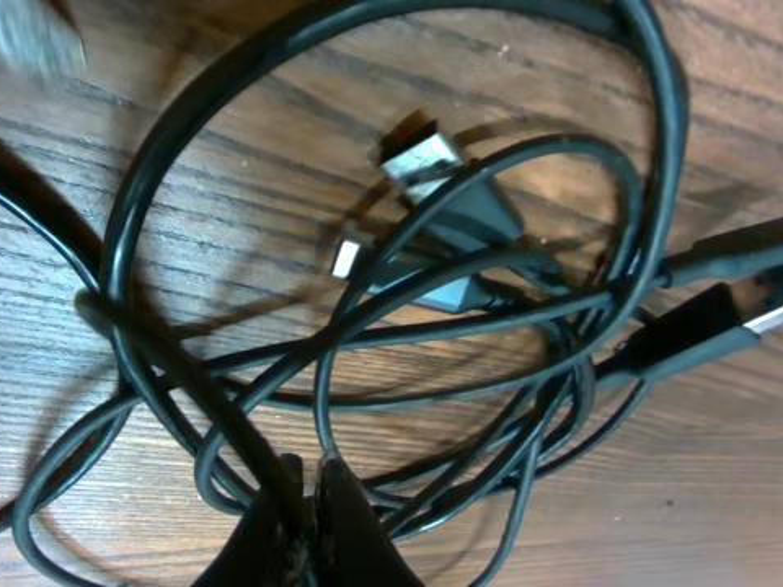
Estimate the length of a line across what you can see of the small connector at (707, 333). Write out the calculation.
True size ≈ 1.6 cm
Opposite edges: (694, 297), (717, 359)
Size in the image = √((717 - 694)² + (359 - 297)²) = 66 px
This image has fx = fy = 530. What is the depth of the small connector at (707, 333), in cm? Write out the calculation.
Distance from the camera = focal length × true size / size in the image = 530 × 1.6 / 66 = 12.8 cm
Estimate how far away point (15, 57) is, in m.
0.076
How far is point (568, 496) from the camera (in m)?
0.218
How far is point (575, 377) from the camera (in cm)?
14.7
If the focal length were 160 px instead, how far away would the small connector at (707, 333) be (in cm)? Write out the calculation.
Distance from the camera = focal length × true size / size in the image = 160 × 1.6 / 66 = 3.9 cm
